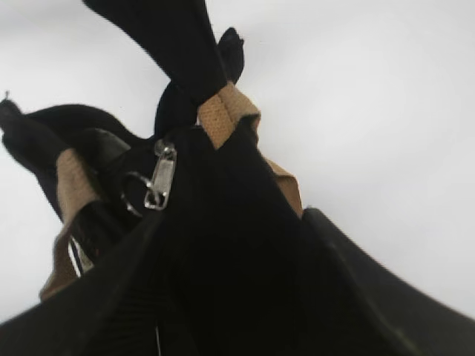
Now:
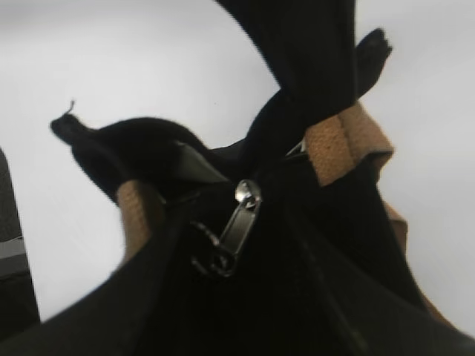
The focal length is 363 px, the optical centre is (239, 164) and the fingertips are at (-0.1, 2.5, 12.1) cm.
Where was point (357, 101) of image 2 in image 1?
[228, 81]
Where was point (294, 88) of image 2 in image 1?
[180, 78]
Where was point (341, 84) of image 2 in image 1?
[213, 69]
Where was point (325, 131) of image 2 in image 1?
[211, 107]
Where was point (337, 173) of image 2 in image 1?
[225, 137]
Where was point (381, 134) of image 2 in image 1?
[250, 103]
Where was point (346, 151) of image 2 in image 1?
[227, 119]
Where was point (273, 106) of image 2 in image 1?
[168, 94]
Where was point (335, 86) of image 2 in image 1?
[209, 71]
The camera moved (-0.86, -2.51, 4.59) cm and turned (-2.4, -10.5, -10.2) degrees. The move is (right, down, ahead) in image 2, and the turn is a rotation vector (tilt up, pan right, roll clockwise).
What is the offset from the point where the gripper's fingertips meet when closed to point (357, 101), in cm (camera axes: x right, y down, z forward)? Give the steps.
Match in image 1: (228, 81)
Lens distortion: small
With the camera's turn undone = (228, 81) rotated by (2.4, 10.5, 10.2) degrees = (312, 69)
Parallax in x = 312 − 357 = -45 px
Pixels from centre = 312 − 239 = 73 px
Depth = (focal length × move right − pixels from centre × move ahead) ÷ parallax = (363 × (-0.86) − 73 × 4.59) ÷ (-45) = (-312.18 − 335.07) ÷ (-45) = -647.25 ÷ (-45) = 14.4 cm
Right of the camera = (x − centre x) × depth ÷ focal length = (357 − 239) × 14.4 ÷ 363 = 4.7 cm
Down from the camera = (y − centre y) × depth ÷ focal length = (101 − 164) × 14.4 ÷ 363 = -2.5 cm
Offset = (right, down, depth) − fingertips = (4.7, -2.5, 14.4) − (-0.1, 2.5, 12.1) = (4.8, -5.0, 2.3) cm
Between the fingers? no
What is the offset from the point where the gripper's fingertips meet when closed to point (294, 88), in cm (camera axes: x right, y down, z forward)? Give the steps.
Match in image 1: (180, 78)
Lens distortion: small
With the camera's turn undone = (180, 78) rotated by (2.4, 10.5, 10.2) degrees = (264, 59)
Parallax in x = 264 − 294 = -30 px
Pixels from centre = 264 − 239 = 25 px
Depth = (focal length × move right − pixels from centre × move ahead) ÷ parallax = (363 × (-0.86) − 25 × 4.59) ÷ (-30) = (-312.18 − 114.75) ÷ (-30) = -426.93 ÷ (-30) = 14.2 cm
Right of the camera = (x − centre x) × depth ÷ focal length = (294 − 239) × 14.2 ÷ 363 = 2.2 cm
Down from the camera = (y − centre y) × depth ÷ focal length = (88 − 164) × 14.2 ÷ 363 = -3.0 cm
Offset = (right, down, depth) − fingertips = (2.2, -3.0, 14.2) − (-0.1, 2.5, 12.1) = (2.3, -5.5, 2.1) cm
Between the fingers? no
